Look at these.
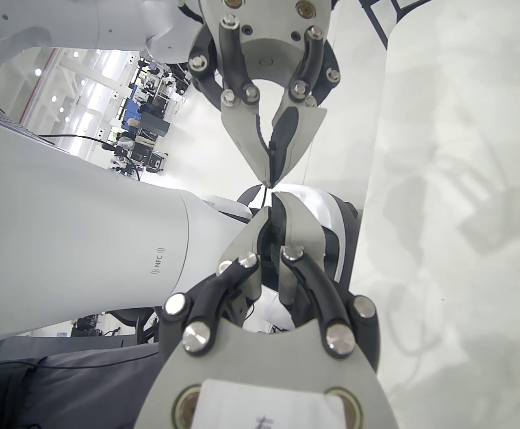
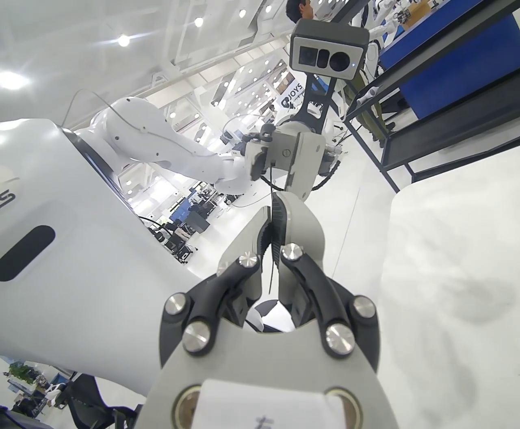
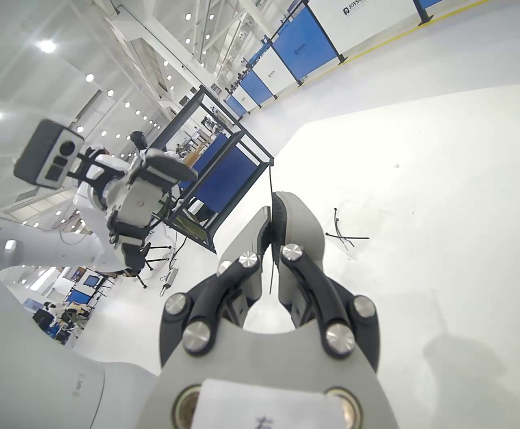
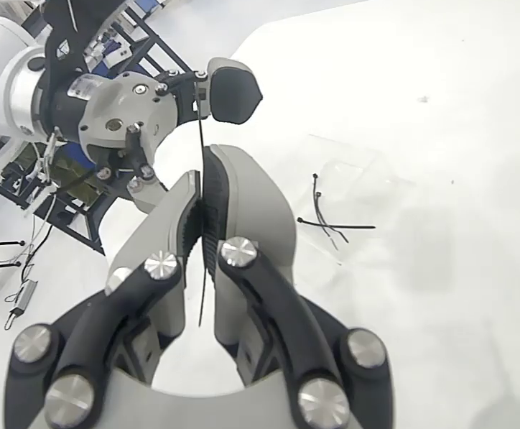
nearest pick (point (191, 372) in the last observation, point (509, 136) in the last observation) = point (509, 136) in the last observation
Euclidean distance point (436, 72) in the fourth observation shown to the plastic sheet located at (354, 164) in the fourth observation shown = 126 mm
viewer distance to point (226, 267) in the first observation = 82 mm
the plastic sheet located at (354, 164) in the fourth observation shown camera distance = 373 mm
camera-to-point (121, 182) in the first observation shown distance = 275 mm
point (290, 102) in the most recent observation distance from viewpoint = 512 mm
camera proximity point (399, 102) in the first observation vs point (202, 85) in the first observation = point (202, 85) in the first observation
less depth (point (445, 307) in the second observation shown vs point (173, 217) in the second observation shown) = point (445, 307) in the second observation shown
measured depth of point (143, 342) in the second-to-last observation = 2210 mm
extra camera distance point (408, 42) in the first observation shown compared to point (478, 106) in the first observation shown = 81 mm
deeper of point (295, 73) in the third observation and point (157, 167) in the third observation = point (295, 73) in the third observation
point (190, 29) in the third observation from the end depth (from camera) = 3664 mm
